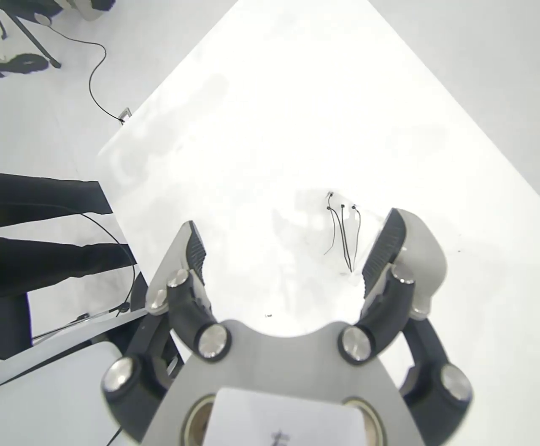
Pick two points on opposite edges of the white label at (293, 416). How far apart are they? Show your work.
True size ~ 3.5 cm
Edges: (210, 416), (362, 416)
Size in the image = 362 - 210 = 152 px
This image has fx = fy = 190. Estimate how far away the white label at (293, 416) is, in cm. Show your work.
Distance from the camera = focal length * true size / size in the image = 190 * 3.5 / 152 = 4.4 cm
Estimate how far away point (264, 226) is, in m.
0.31
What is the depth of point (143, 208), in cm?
37.8
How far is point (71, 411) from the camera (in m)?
0.28
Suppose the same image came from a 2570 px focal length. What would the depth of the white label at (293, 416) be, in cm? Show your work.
Distance from the camera = focal length * true size / size in the image = 2570 * 3.5 / 152 = 59.2 cm
